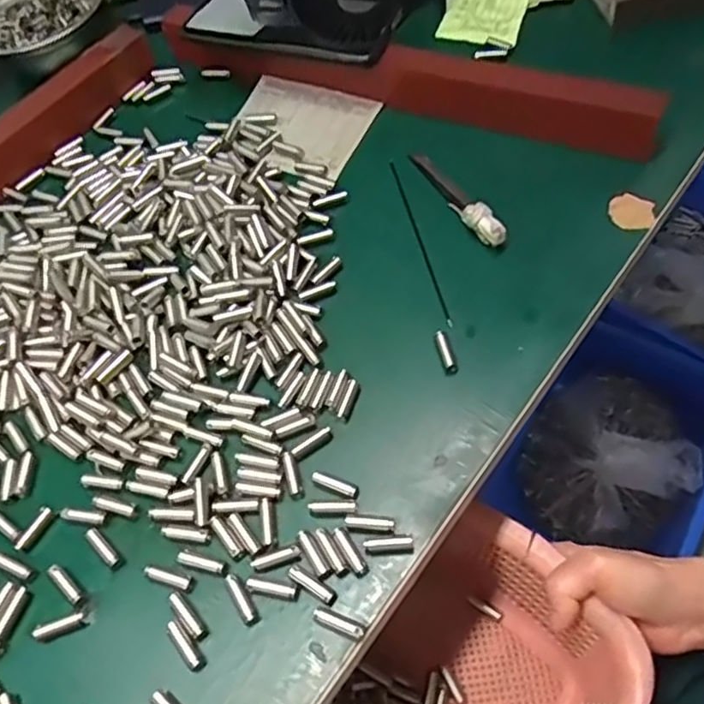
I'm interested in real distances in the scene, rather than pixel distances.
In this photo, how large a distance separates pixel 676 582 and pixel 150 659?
0.281 m

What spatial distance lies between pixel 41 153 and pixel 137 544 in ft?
1.084

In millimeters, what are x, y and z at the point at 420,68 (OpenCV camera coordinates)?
(49, -203, 482)

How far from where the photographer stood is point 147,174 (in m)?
0.492

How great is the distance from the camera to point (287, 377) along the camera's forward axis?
393 millimetres

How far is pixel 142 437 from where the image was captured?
381 mm

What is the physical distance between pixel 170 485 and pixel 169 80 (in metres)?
0.361

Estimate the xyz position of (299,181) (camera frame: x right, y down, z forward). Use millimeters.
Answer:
(-38, -123, 484)

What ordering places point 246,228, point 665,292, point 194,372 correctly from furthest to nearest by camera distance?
1. point 665,292
2. point 246,228
3. point 194,372

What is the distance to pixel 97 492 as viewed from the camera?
0.371m

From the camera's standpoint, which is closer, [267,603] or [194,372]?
[267,603]

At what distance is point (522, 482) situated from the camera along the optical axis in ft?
3.570

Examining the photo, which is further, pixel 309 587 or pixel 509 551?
pixel 509 551

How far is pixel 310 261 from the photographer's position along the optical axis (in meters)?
0.436

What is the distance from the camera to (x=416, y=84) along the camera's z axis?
49.3cm

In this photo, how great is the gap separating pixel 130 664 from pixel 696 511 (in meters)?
0.881

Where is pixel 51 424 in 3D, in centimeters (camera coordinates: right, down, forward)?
(-17.6, 4.3, 39.7)

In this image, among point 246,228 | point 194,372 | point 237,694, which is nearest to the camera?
point 237,694

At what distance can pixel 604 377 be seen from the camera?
113.1cm

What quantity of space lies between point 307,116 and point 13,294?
251 mm

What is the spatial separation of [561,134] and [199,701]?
0.412 metres

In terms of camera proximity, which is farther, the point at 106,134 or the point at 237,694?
the point at 106,134

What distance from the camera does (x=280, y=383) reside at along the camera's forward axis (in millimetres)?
394
